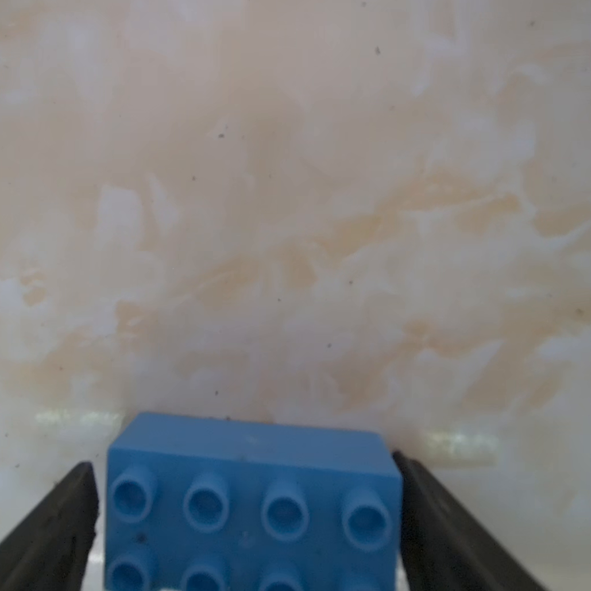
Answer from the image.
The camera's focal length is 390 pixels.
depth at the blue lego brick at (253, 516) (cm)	7.7
